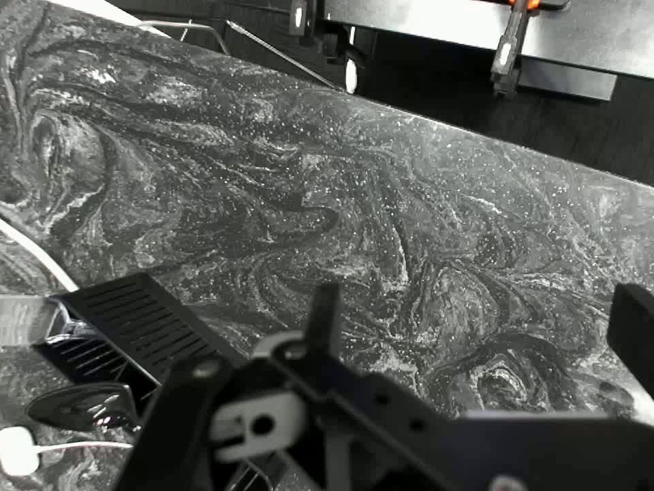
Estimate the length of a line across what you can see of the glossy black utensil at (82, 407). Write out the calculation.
Real size ~ 4.0 cm
Edge pixels: (82, 384), (83, 431)
Size in pixels = sqrt((83 - 82)**2 + (431 - 384)**2) = 47 px
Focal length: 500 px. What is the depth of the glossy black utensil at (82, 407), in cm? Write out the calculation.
Depth = focal length * real size / size in pixels = 500 * 4.0 / 47 = 42.6 cm
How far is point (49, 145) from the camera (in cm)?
54.3
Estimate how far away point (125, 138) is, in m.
0.52
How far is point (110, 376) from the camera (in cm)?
44.9
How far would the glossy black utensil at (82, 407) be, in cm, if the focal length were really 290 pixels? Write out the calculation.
Depth = focal length * real size / size in pixels = 290 * 4.0 / 47 = 24.7 cm
